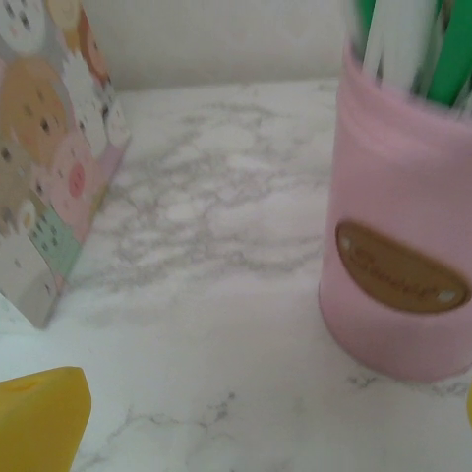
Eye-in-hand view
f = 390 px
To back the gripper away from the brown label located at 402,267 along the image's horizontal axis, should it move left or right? left
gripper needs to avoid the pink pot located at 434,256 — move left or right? left
